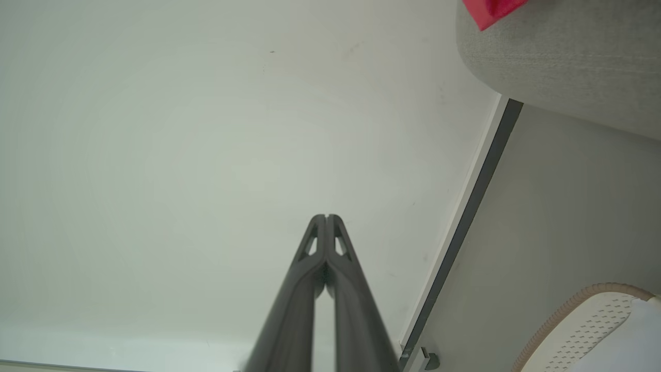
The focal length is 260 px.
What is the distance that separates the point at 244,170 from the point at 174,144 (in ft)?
0.550

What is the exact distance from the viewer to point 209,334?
0.963m

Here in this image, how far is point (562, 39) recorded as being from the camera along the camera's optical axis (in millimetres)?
173

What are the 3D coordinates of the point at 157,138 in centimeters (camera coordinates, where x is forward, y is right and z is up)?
(58.4, -40.7, 16.1)

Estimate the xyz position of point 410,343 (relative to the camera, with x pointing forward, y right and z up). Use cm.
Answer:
(103.0, 33.0, -56.7)

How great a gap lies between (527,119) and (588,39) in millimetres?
526

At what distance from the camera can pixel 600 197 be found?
42.2 cm

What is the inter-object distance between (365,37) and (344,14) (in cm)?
5.8

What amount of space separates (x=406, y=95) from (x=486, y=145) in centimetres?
25.1

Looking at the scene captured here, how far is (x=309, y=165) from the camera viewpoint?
64.0cm

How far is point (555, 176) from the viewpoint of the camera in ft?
1.666

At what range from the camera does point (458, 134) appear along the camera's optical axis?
24.45 inches

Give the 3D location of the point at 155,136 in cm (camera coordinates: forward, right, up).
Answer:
(58.1, -41.1, 16.4)

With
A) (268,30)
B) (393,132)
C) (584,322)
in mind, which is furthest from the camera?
(393,132)

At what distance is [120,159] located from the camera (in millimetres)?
603

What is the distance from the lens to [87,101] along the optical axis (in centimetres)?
53.1

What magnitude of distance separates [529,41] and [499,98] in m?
0.451

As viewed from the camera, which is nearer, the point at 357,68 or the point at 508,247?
the point at 357,68

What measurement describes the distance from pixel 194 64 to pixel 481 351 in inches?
39.44

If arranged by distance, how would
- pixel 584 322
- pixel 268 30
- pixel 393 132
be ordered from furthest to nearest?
pixel 393 132, pixel 268 30, pixel 584 322

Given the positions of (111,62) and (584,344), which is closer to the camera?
(584,344)

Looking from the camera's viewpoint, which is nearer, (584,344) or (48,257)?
(584,344)

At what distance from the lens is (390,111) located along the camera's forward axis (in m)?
0.584
